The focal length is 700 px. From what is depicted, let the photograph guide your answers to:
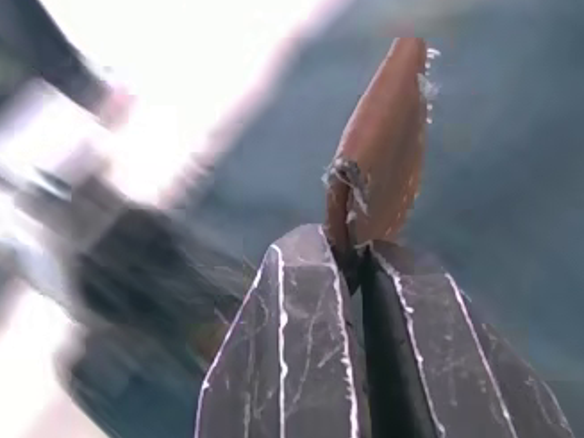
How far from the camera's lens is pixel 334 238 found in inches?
3.63

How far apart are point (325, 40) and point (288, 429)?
517mm

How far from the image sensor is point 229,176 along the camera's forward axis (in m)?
0.47

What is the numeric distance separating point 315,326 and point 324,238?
2.2cm

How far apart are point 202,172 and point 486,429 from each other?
44.9cm

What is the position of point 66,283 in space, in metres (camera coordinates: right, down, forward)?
(-0.091, 0.026, 0.287)

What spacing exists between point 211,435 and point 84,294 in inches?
9.68

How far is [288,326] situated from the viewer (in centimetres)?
7.0

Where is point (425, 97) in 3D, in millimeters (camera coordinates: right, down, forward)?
(20, -18, 102)

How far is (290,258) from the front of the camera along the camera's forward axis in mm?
82

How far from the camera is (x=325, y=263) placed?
81 millimetres

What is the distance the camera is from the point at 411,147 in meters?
0.10

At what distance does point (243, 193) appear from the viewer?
1.438 ft

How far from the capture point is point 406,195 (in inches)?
4.18

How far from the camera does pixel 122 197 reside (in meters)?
0.28

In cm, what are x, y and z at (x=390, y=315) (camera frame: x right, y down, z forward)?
(1.0, 1.0, 7.5)

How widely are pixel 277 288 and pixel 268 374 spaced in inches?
0.50
